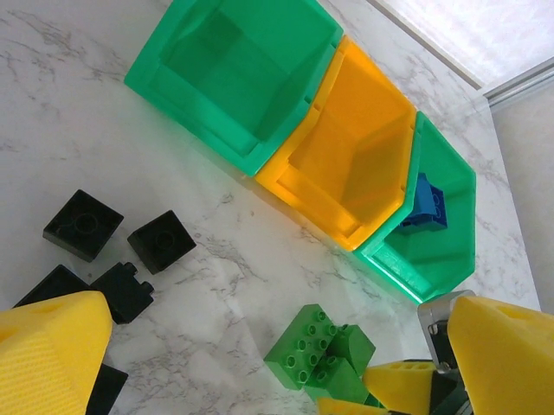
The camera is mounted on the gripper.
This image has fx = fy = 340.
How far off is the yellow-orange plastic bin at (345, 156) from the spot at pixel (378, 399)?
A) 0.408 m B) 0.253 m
B
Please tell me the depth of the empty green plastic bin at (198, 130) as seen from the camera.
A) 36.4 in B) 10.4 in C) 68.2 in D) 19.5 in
B
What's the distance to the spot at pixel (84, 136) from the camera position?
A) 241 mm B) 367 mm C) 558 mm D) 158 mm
A
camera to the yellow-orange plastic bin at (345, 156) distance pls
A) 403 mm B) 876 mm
A
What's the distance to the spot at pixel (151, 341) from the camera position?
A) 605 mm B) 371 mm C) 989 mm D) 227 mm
D
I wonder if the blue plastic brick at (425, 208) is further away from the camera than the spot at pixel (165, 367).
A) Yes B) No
A
